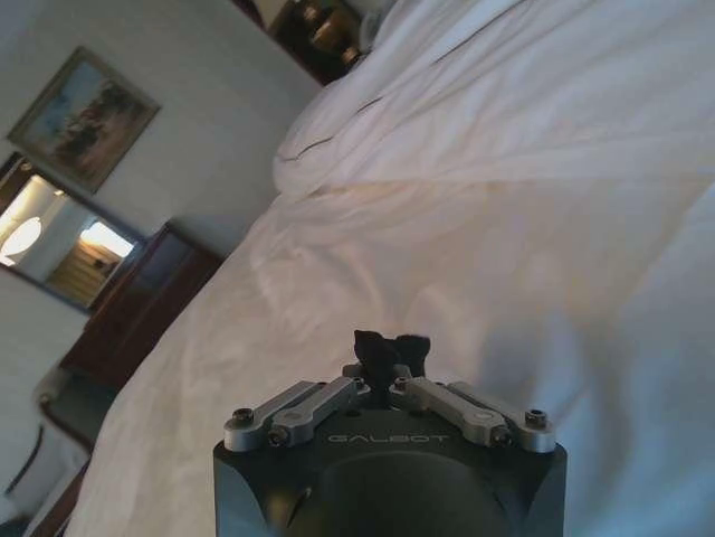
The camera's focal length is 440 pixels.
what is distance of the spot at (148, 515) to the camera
619 mm
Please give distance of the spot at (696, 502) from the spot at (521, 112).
301 mm
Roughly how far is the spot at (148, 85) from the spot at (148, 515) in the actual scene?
3223 mm
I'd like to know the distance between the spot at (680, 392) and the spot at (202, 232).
3448 mm
